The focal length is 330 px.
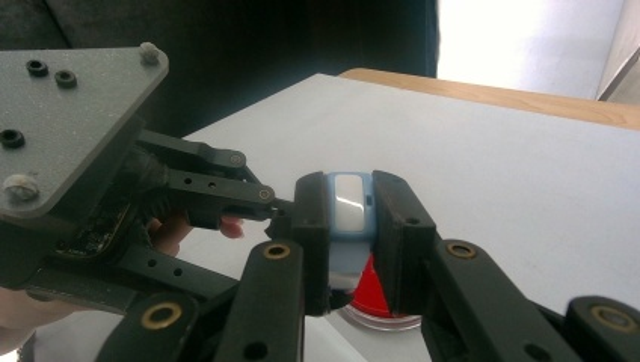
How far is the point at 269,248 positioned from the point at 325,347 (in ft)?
0.519

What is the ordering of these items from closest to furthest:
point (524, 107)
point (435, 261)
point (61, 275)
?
point (435, 261), point (61, 275), point (524, 107)

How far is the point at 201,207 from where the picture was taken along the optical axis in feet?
0.489

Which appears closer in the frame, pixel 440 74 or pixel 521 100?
pixel 521 100

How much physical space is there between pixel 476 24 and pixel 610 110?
129.2cm

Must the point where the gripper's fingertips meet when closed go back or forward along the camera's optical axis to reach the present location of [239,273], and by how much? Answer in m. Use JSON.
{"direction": "forward", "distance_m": 0.151}

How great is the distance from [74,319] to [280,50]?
1208mm

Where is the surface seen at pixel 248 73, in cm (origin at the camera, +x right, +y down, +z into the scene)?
(-27.3, -41.3, 125.9)

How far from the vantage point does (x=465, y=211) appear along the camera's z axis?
26.9 centimetres

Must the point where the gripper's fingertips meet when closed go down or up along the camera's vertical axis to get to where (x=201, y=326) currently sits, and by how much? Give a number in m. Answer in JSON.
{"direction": "down", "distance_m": 0.020}

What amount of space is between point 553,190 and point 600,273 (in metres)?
0.083

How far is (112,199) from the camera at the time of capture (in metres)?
0.121

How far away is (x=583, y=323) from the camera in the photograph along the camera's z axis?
53 mm

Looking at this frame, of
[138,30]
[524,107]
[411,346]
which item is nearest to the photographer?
[411,346]

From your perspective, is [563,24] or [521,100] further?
[563,24]

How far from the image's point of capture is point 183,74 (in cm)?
112.8

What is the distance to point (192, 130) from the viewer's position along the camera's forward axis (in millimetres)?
1215

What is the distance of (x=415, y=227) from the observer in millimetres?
72

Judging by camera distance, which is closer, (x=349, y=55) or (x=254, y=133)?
(x=254, y=133)

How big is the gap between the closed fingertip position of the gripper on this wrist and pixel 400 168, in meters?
0.236

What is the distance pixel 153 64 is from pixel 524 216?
268 millimetres

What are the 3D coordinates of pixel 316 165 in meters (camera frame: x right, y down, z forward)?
(-0.004, -0.017, 0.372)

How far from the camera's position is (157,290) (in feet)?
0.394

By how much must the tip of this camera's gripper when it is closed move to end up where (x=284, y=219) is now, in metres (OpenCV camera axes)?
(-0.025, 0.012, 0.040)

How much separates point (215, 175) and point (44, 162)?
0.077m

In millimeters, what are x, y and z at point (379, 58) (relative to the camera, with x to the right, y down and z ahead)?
(254, -517, 1382)

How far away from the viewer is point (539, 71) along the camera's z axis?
1410mm
